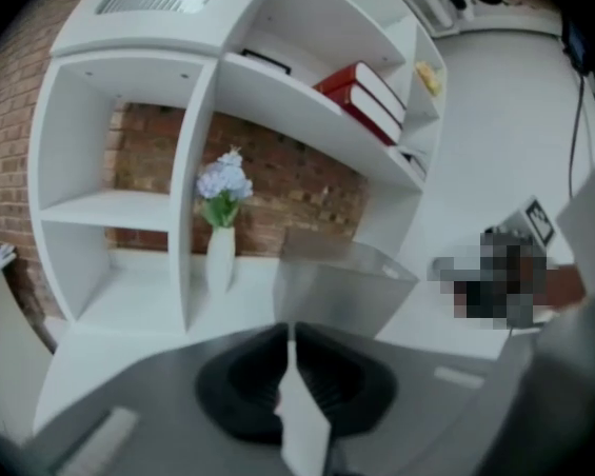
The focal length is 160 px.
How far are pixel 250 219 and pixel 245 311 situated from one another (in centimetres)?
31.5

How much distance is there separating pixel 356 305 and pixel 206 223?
1.674ft

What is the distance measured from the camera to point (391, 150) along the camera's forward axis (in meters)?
0.341

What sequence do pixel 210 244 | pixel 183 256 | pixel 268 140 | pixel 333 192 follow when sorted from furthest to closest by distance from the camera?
pixel 333 192 → pixel 268 140 → pixel 210 244 → pixel 183 256

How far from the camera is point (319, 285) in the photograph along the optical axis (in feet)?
0.927

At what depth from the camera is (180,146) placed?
6.44 inches

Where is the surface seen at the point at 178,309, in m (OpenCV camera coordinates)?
(-0.227, 0.135, 0.242)

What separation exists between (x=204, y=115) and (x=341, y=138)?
0.304 metres

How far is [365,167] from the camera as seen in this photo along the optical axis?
52.7cm

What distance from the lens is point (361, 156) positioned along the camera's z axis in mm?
430

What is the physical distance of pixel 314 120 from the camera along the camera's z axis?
30.0 centimetres

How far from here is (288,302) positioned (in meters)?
0.323

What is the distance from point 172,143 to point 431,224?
878 millimetres

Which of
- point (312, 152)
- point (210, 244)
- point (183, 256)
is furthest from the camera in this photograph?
point (312, 152)

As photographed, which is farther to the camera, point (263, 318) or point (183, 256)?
point (263, 318)

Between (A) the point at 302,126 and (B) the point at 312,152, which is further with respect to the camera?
(B) the point at 312,152

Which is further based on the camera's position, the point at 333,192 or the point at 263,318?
the point at 333,192

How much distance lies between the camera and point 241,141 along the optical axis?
444 mm

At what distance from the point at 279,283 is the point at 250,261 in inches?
6.77

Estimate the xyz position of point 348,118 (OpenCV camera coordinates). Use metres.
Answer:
(0.097, -0.229, 0.258)

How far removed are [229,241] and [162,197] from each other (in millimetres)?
206

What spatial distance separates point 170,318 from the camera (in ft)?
0.909

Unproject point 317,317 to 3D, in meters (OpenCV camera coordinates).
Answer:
(0.044, 0.171, 0.317)
